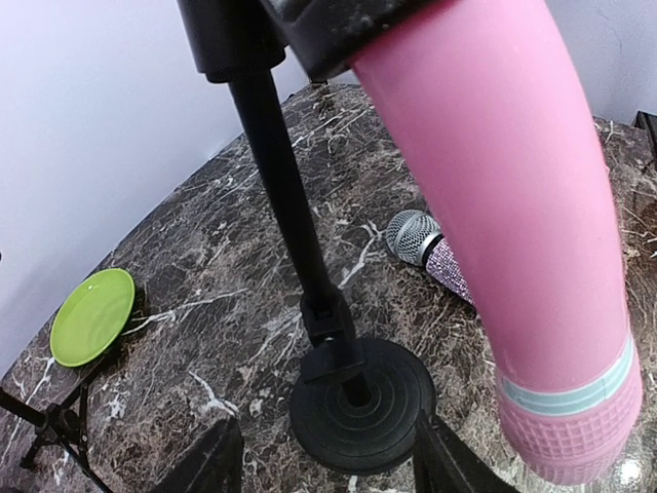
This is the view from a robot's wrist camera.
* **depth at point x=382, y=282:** 331 mm
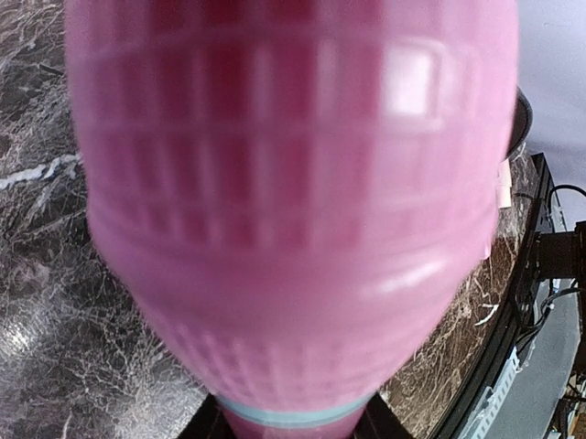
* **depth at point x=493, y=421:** 275 mm
